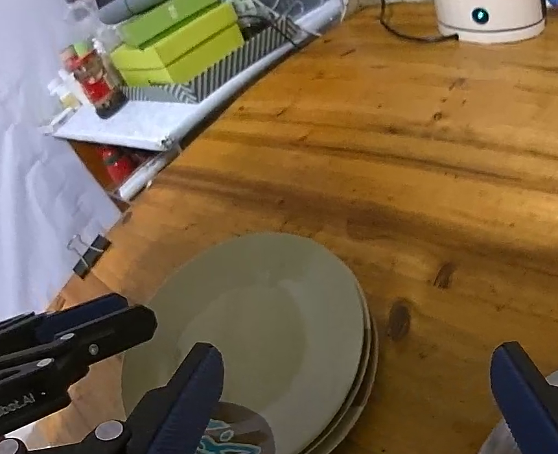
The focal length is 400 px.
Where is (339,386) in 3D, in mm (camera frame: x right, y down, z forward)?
(25, 70, 164)

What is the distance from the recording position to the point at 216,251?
0.261 metres

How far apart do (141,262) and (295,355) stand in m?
0.206

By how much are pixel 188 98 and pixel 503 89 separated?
42.7 cm

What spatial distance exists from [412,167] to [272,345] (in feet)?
0.563

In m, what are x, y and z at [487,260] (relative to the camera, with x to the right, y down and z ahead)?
(0.121, 0.019, 0.210)

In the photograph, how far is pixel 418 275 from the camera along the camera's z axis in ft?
0.735

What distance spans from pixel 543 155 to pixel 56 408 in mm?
331

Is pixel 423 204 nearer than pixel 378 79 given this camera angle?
Yes

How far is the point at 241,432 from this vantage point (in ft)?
0.564

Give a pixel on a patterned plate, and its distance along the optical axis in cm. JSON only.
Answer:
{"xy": [225, 453], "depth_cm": 16.4}

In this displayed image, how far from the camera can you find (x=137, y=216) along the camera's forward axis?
16.02 inches

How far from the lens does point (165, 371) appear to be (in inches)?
8.79

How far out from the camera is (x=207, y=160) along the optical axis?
0.421 m

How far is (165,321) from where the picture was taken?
24.5 cm

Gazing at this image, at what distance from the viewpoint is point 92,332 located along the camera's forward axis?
170mm

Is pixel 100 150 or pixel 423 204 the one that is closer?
pixel 423 204

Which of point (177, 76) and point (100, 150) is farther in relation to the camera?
point (100, 150)
